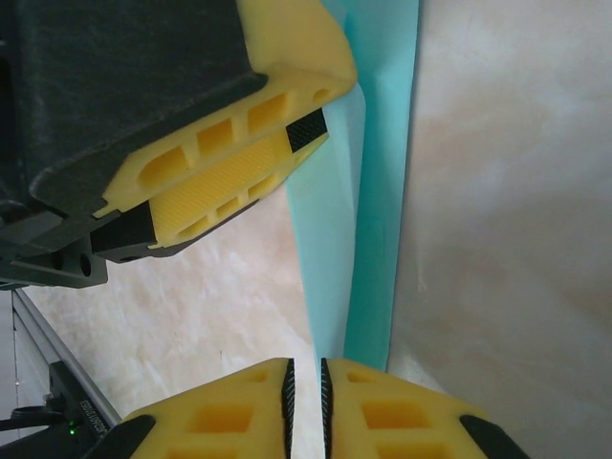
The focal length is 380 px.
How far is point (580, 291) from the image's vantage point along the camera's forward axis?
0.075m

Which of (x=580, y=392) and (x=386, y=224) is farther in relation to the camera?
(x=386, y=224)

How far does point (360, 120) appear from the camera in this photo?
0.100 meters

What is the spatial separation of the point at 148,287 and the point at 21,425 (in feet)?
0.684

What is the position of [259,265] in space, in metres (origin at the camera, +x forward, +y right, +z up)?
(0.142, -0.018, -0.012)

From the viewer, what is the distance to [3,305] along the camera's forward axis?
1.588 ft

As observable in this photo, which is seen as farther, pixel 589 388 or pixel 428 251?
pixel 428 251

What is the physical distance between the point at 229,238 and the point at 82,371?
24.6 centimetres

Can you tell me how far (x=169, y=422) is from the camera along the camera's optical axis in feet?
0.202

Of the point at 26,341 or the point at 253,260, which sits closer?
the point at 253,260

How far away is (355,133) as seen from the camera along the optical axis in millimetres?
101

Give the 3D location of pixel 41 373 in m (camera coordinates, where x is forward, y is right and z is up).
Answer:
(0.405, -0.288, -0.152)

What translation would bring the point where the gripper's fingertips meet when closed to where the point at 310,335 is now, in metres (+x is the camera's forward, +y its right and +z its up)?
(0.033, 0.001, 0.001)

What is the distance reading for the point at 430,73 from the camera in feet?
0.301

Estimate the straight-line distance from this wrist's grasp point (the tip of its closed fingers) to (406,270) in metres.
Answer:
0.037

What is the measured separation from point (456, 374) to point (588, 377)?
1.08 inches

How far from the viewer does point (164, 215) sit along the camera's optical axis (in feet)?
0.329

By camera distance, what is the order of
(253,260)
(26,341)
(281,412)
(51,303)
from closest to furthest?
(281,412) → (253,260) → (51,303) → (26,341)

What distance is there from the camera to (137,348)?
8.97 inches

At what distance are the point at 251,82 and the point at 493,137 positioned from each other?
0.186 ft

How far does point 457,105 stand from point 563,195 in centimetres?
3.1

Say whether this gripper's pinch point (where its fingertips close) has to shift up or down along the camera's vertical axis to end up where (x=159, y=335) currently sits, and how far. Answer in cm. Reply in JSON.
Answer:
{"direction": "down", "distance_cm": 2.0}

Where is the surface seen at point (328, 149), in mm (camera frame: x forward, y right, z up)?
(109, 6, 24)

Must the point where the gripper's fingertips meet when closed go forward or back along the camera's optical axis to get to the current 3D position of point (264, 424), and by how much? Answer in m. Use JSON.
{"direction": "back", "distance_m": 0.032}

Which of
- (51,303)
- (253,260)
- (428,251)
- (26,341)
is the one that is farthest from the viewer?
(26,341)

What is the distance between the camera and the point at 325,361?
0.086 metres

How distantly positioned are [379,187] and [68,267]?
0.081 m
